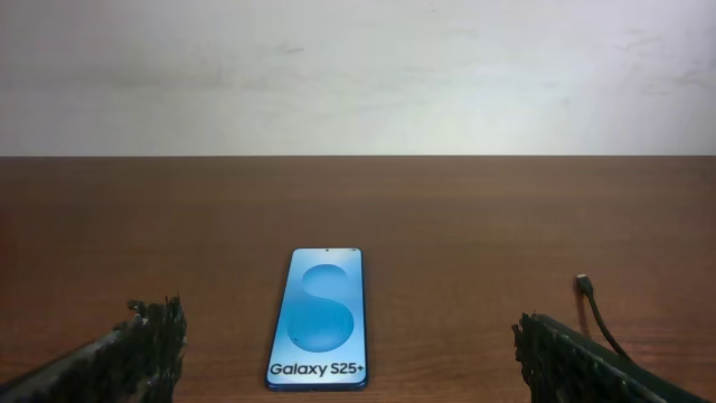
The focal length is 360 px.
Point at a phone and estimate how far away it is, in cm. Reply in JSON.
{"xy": [319, 352], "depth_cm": 27.8}
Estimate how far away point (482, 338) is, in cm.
30.4
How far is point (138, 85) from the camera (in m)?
0.559
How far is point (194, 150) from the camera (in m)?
0.616
